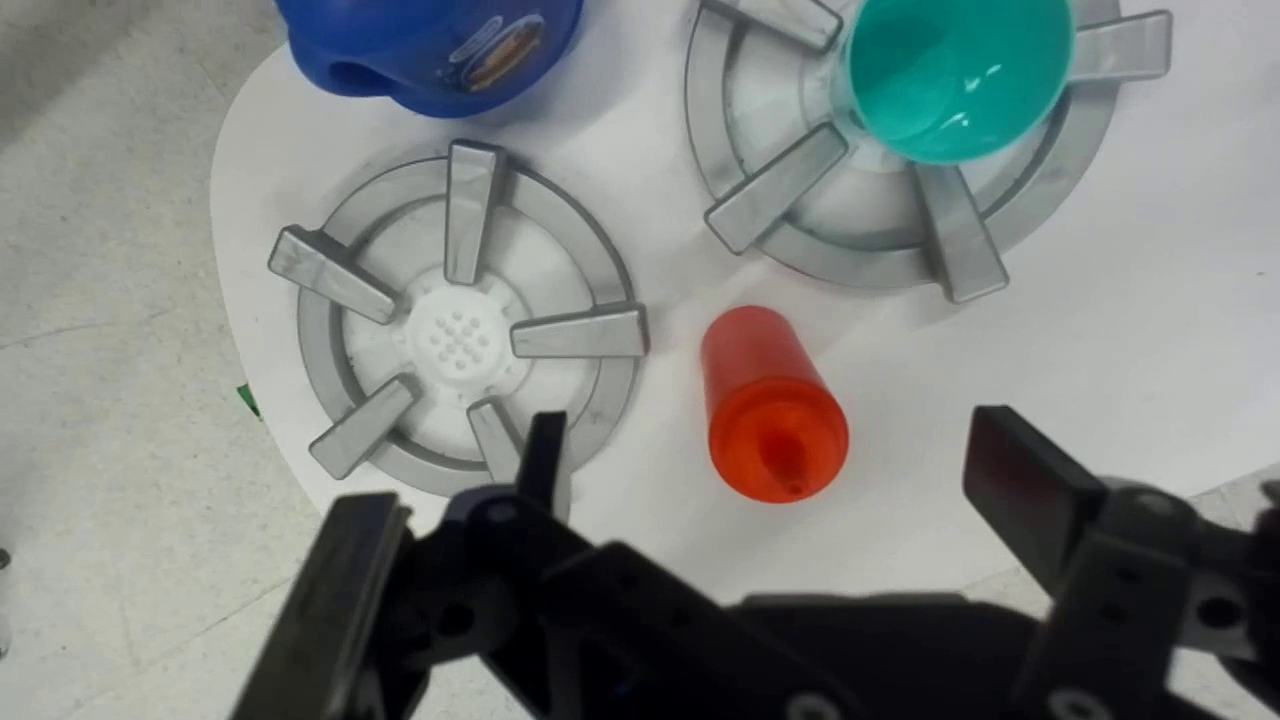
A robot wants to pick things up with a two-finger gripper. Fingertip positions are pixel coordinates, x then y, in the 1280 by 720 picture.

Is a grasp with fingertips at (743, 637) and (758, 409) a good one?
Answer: No

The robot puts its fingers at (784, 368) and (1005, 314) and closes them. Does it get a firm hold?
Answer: No

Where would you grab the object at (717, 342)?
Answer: [[672, 409], [878, 388]]

